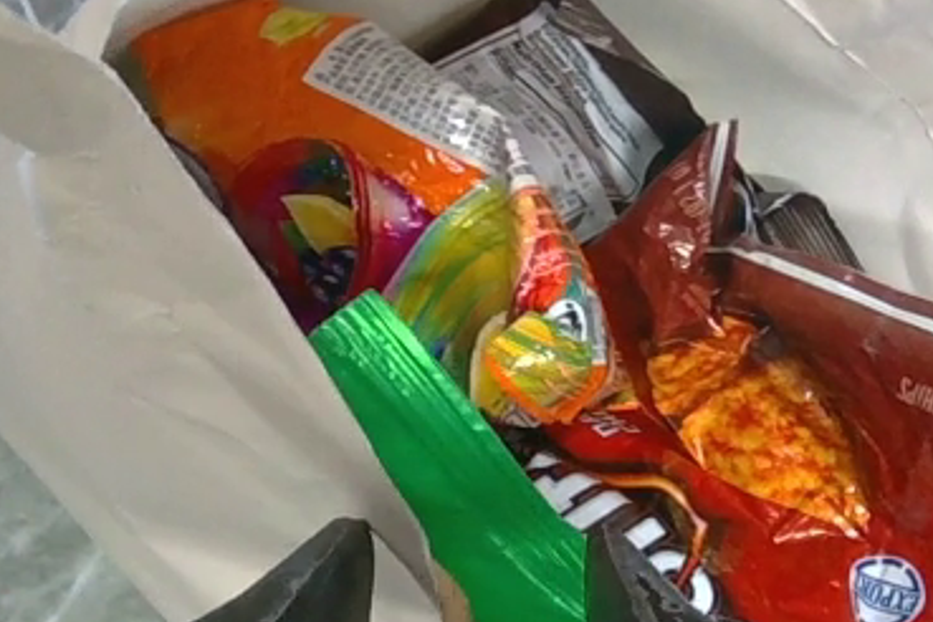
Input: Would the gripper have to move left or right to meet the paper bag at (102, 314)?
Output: Left.
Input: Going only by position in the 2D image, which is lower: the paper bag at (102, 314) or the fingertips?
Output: The fingertips.
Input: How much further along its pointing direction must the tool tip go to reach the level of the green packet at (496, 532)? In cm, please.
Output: 1.1 centimeters.
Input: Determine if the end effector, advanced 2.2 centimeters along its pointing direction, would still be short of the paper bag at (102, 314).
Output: Yep.
